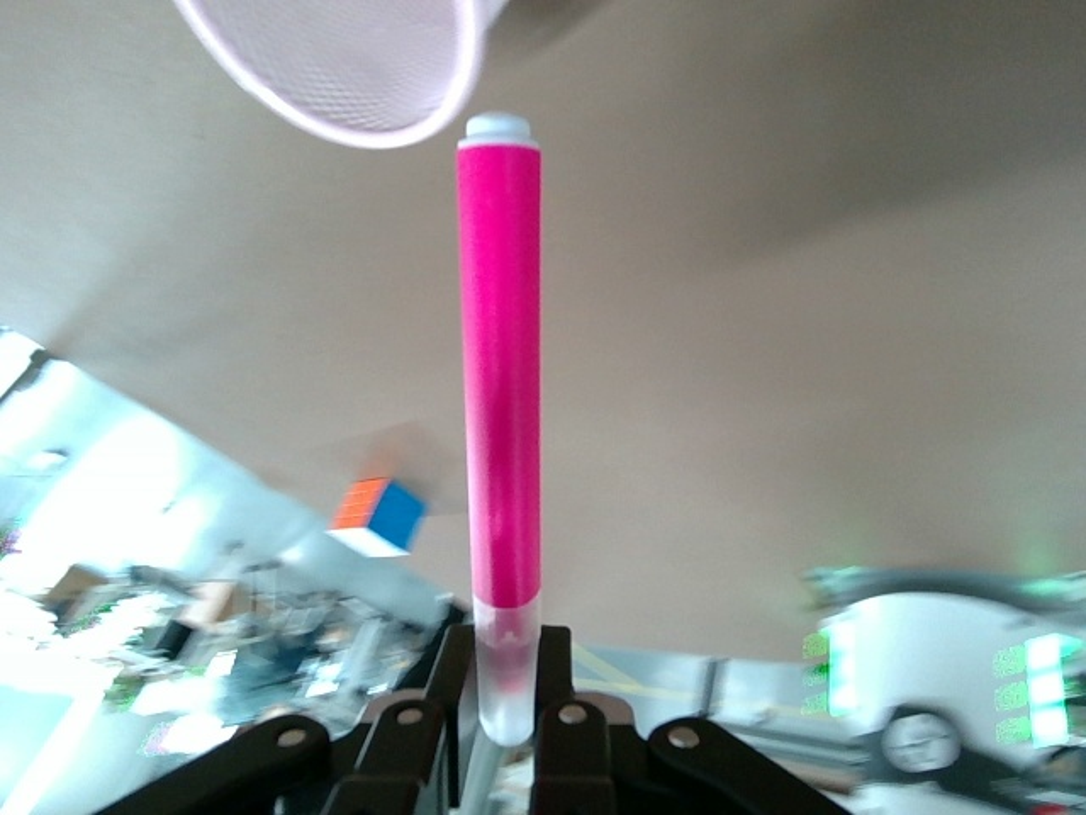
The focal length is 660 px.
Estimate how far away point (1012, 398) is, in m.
0.333
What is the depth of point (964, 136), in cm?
23.5
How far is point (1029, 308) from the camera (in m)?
0.286
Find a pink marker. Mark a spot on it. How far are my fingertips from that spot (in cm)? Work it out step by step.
Where the fingertips would meet: at (507, 663), depth ≈ 16.4 cm
Pink marker: at (499, 153), depth ≈ 9.6 cm
Ahead = object depth − fingertip depth = 9.6 − 16.4 = -6.8 cm
Right of the fingertips ≈ 0.3 cm
Down from the fingertips ≈ -10.0 cm
Distance = √(ahead² + right² + down²) = √((-6.8)² + 0.3² + (-10.0)²) = 12.1 cm
